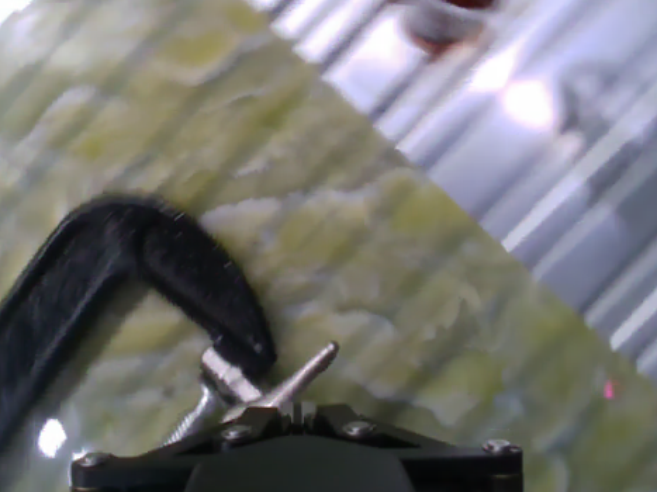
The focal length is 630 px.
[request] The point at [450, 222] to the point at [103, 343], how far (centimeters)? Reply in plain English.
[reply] About 20.8 centimeters apart.
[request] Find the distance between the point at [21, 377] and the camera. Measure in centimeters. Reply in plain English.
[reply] Maybe 35.1 centimeters.
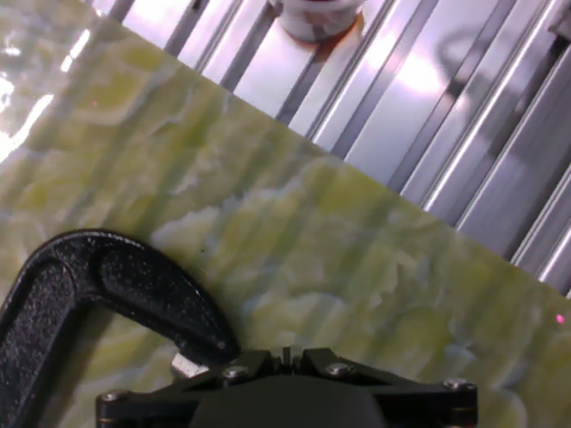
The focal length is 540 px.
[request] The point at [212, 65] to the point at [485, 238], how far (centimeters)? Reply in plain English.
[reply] About 19.5 centimeters apart.
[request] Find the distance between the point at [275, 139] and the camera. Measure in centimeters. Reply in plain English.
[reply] Maybe 32.5 centimeters.
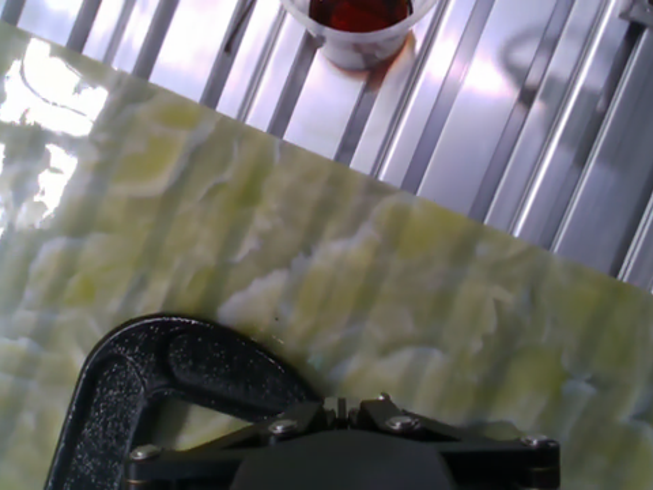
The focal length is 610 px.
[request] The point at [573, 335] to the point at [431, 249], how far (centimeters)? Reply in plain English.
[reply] About 8.9 centimeters apart.
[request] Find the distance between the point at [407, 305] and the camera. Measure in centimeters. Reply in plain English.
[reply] Maybe 33.4 centimeters.
